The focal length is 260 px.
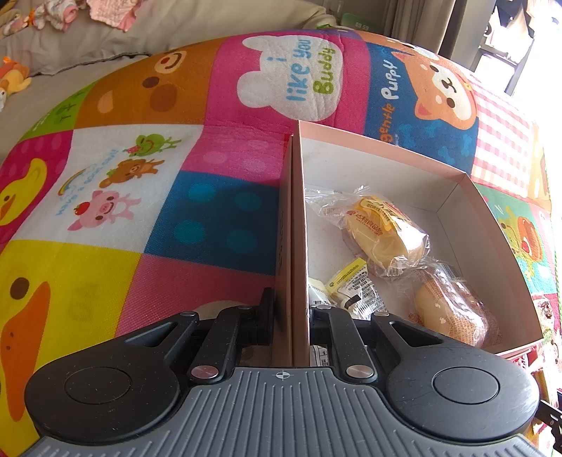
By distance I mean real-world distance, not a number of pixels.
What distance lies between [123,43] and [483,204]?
44.79 inches

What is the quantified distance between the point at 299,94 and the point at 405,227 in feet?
0.684

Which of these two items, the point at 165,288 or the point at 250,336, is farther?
the point at 165,288

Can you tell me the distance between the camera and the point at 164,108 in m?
0.272

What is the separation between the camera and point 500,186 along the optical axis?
348 mm

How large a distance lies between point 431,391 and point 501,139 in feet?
1.577

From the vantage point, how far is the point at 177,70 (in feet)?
0.867

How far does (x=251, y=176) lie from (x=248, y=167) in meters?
0.015

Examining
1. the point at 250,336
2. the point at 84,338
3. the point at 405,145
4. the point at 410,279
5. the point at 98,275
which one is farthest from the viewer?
the point at 405,145

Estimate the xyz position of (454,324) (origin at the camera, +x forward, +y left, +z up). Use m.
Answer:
(0.133, -0.106, -0.058)

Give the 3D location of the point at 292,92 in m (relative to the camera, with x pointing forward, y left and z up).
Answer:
(0.287, -0.009, 0.170)

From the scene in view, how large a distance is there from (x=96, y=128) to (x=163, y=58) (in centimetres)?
13.1

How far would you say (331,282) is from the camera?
168 millimetres

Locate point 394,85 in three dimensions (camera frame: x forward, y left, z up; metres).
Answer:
(0.293, -0.148, 0.199)

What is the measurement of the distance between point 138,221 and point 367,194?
0.664ft

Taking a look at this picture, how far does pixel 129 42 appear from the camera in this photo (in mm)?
645

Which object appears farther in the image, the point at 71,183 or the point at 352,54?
the point at 352,54

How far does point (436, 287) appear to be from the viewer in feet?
0.522

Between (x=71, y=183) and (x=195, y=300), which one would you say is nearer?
(x=195, y=300)

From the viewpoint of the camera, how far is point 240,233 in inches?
7.78

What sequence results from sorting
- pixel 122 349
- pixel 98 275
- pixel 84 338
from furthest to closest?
1. pixel 98 275
2. pixel 84 338
3. pixel 122 349

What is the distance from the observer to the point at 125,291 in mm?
147

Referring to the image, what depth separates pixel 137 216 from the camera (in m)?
0.189
